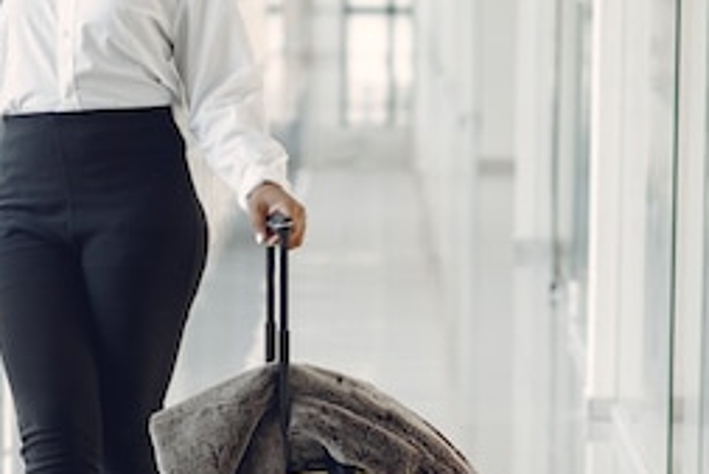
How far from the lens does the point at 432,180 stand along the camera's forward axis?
1573 cm

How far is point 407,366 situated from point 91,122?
14.9 ft

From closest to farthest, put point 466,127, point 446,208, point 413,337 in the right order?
point 413,337 → point 446,208 → point 466,127

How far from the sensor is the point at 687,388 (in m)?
5.99

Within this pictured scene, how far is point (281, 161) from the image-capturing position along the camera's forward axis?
4295mm

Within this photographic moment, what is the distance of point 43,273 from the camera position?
13.9ft

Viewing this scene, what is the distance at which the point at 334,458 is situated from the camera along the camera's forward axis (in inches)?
162

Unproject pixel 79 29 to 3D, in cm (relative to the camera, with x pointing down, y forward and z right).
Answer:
(-32, 427, -42)

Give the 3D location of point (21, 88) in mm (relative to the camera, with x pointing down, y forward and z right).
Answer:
(-230, 4292, -516)

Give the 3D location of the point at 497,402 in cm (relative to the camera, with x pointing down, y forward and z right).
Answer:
(48, 810, 42)

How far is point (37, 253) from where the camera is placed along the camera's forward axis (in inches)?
167

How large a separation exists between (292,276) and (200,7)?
6.57 meters

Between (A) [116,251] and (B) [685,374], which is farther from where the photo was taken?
(B) [685,374]

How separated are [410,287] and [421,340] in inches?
56.9

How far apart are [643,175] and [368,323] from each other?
2485 mm

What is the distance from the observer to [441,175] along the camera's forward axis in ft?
52.8

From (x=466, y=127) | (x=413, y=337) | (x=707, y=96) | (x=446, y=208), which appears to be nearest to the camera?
(x=707, y=96)

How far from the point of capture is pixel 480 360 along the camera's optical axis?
894 centimetres

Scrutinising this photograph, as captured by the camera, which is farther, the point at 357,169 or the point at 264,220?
the point at 357,169

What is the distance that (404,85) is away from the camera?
26.7 m

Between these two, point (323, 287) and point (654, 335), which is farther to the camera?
point (323, 287)

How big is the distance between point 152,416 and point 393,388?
4143 millimetres

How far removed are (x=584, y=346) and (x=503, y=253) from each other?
10.2 ft
